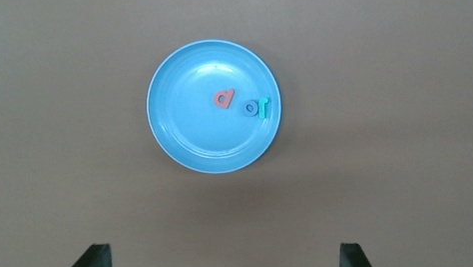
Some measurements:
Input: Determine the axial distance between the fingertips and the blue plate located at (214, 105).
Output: The blue plate: 0.420 meters.
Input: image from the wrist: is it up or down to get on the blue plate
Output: Go up.
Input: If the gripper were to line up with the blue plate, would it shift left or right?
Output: For the blue plate, it's left.
